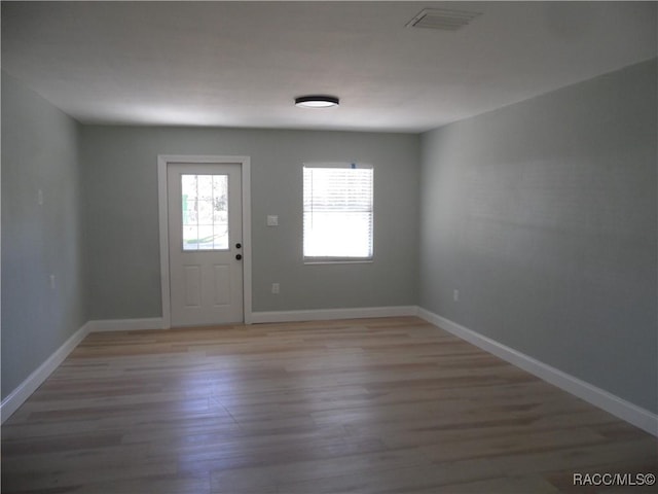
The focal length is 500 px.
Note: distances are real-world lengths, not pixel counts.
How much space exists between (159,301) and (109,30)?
12.5 ft

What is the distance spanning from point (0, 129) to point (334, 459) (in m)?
2.98

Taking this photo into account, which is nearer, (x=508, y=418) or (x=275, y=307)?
(x=508, y=418)

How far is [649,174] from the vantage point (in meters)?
3.10

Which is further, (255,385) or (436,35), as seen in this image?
(255,385)

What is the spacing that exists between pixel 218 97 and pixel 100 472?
9.29 ft

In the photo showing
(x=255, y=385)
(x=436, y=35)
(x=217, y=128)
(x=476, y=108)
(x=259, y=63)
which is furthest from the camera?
(x=217, y=128)

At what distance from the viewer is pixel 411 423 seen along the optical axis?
3.24 metres

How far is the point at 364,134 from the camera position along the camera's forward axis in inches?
241

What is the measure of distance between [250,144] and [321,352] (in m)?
2.61

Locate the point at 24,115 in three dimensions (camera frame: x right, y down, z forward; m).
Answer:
(-2.28, -0.98, 3.70)

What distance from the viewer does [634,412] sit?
322cm

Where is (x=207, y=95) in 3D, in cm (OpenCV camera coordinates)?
(-98, -122, 399)

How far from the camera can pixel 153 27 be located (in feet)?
8.15

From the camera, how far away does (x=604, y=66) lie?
3219 millimetres

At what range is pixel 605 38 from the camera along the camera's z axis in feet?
8.79

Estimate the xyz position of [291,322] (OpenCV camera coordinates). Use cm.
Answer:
(-46, 92, 603)

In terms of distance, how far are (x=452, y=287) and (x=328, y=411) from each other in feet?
8.63

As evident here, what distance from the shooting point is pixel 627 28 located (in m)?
2.53

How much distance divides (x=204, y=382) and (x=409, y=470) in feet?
6.44

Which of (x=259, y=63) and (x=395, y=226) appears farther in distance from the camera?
(x=395, y=226)

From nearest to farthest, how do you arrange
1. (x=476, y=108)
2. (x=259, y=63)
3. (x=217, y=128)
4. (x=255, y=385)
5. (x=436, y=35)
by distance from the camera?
(x=436, y=35) → (x=259, y=63) → (x=255, y=385) → (x=476, y=108) → (x=217, y=128)

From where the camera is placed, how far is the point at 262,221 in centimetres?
596
